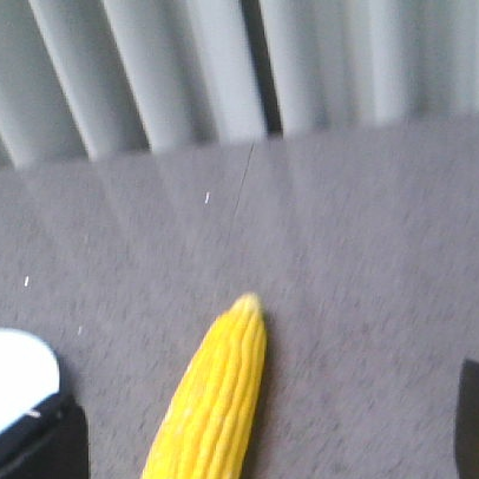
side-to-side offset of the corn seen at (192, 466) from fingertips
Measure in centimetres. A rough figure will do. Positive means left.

4

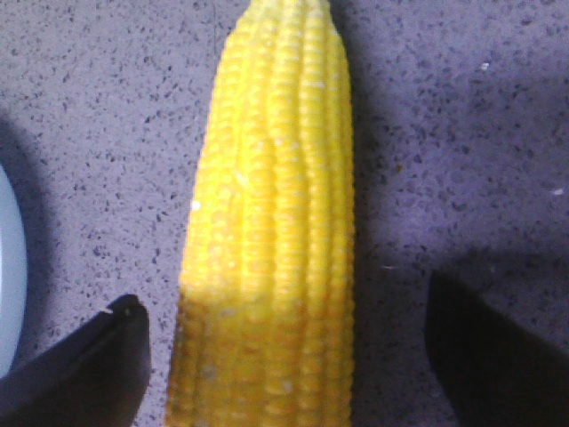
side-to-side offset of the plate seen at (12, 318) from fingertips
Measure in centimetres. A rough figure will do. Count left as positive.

11

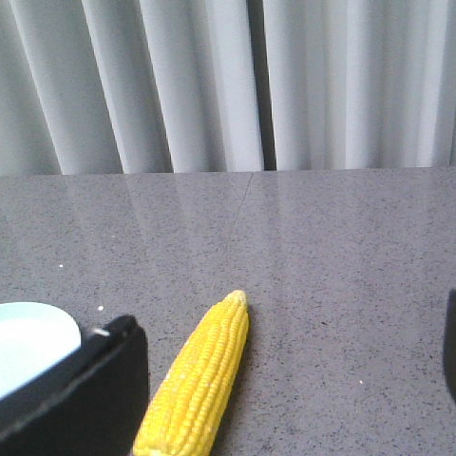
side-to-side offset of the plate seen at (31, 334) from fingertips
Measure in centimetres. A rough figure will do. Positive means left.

25

